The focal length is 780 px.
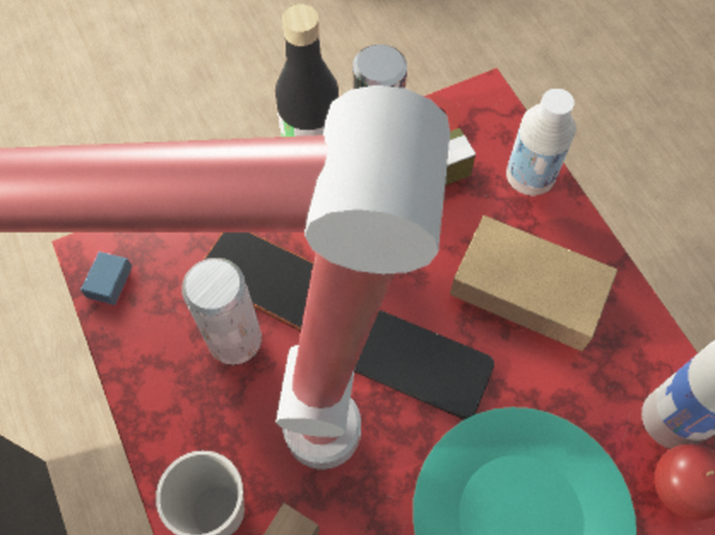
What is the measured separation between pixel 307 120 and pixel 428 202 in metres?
0.445

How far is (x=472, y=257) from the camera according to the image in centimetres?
76.8

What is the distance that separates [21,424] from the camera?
138.6cm

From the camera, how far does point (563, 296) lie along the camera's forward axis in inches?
29.49

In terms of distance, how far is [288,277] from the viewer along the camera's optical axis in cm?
79.1

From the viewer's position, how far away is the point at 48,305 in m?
1.487

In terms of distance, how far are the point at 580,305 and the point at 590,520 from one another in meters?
0.197

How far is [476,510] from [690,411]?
0.202 meters

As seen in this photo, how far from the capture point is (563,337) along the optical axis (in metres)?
0.757

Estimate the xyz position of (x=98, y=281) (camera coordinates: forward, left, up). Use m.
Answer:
(0.775, 0.258, -0.014)

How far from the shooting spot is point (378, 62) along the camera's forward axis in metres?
0.753

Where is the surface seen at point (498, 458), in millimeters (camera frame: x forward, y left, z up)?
(715, -130, -176)

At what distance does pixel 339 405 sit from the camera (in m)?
0.592

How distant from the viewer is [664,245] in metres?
1.544

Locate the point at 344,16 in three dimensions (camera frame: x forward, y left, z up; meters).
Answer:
(1.806, 0.029, 0.583)
